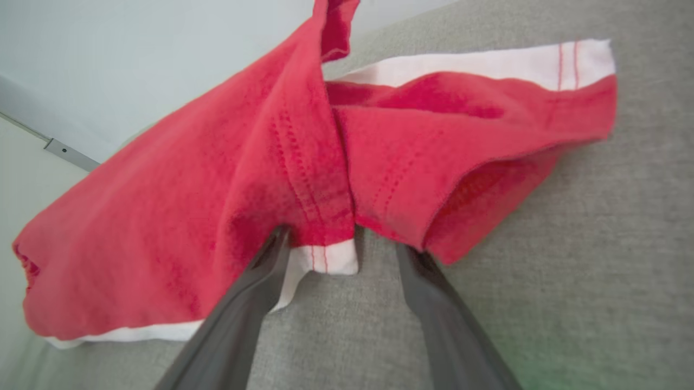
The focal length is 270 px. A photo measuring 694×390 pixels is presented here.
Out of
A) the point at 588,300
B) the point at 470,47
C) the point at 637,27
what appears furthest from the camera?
the point at 470,47

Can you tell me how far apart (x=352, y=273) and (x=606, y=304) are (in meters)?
0.078

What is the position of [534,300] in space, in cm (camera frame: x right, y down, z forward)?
(5.7, 3.2, 7.9)

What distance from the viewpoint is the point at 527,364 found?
74 mm

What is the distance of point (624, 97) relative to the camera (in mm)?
93

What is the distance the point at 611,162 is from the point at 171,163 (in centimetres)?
16.4

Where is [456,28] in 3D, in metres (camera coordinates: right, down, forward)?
(0.067, -0.101, 0.158)

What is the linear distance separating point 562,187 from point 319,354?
0.107 m

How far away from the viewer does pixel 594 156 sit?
89 mm

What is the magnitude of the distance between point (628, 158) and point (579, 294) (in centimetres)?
4.9

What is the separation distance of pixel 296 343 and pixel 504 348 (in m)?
0.077

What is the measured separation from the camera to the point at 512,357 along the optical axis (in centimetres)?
7.6

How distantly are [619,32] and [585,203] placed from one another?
0.085 m

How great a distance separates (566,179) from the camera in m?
0.090

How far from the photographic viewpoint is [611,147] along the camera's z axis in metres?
0.087

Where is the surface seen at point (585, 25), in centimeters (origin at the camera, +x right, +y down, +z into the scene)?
(11.0, -7.8, 11.6)

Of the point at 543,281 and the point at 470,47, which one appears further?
the point at 470,47

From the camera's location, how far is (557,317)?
0.246 ft

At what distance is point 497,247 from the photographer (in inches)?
3.55

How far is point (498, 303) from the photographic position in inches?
3.28

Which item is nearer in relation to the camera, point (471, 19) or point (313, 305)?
point (313, 305)

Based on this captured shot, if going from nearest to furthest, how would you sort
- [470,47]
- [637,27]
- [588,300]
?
[588,300] → [637,27] → [470,47]

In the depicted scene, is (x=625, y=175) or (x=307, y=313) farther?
(x=307, y=313)
